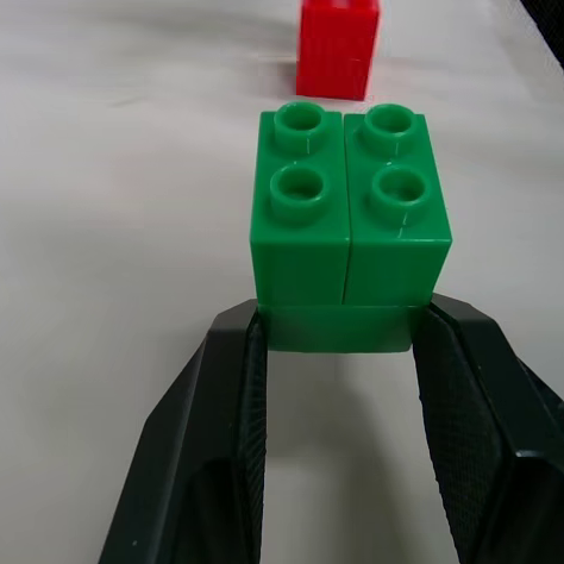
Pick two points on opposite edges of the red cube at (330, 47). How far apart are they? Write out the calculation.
Physical span ≈ 3.0 cm
Edges: (297, 45), (373, 51)
Span in pixels = √((373 − 297)² + (51 − 45)²) = 76 px
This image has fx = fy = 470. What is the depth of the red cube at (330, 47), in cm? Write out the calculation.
Depth = focal length × physical span ÷ span in pixels = 470 × 3.0 ÷ 76 = 18.6 cm
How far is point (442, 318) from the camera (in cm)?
8.5
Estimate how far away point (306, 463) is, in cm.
10.4
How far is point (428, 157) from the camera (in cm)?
8.7
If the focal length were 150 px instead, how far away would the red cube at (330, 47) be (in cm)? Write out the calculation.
Depth = focal length × physical span ÷ span in pixels = 150 × 3.0 ÷ 76 = 5.9 cm
